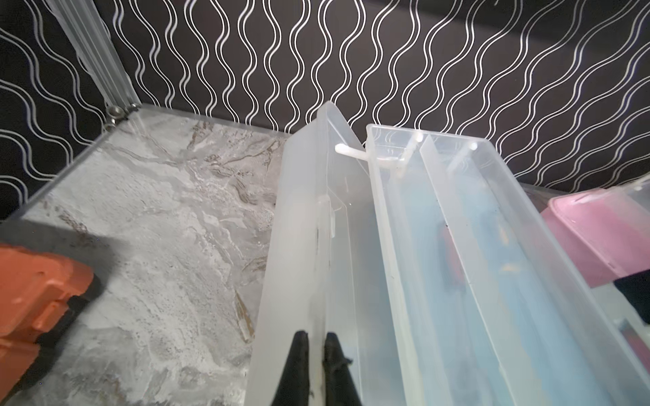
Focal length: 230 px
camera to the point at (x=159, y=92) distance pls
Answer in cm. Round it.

43 cm

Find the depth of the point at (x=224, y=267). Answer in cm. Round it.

27 cm

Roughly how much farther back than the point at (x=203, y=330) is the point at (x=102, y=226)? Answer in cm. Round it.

4 cm

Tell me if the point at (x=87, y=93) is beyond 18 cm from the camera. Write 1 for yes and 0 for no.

1

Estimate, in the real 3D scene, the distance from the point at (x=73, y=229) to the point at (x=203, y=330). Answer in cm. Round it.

20 cm

